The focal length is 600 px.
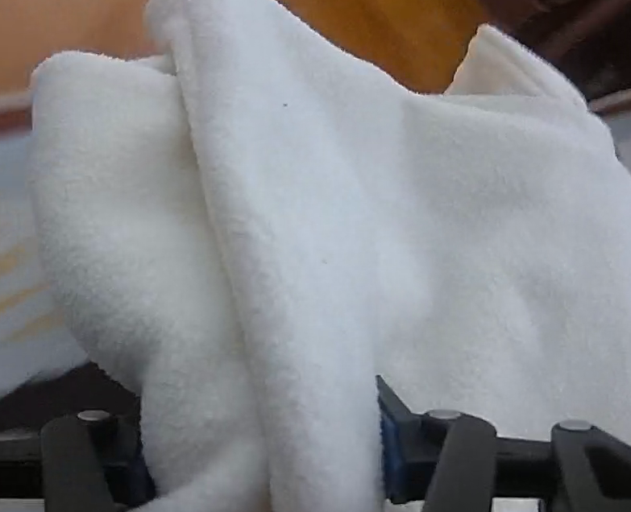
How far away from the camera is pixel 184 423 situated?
0.353ft

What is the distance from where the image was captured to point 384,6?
0.61 metres

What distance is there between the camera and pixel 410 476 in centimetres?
10.0

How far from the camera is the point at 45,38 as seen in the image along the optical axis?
0.28m

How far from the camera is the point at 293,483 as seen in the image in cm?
10.3

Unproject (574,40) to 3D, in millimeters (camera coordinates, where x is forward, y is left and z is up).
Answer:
(769, -379, 308)

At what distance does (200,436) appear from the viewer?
0.11 metres

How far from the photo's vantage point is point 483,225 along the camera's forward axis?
0.568 feet

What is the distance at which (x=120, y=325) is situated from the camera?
0.364ft

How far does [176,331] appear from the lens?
11.4 centimetres
